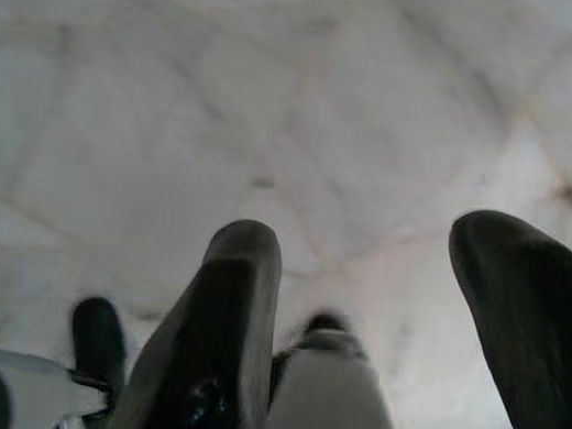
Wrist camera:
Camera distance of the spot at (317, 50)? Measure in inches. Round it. 26
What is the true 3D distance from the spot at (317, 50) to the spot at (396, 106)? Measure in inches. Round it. 6
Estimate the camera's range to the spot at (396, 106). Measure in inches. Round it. 26
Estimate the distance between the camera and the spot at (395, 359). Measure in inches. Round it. 25
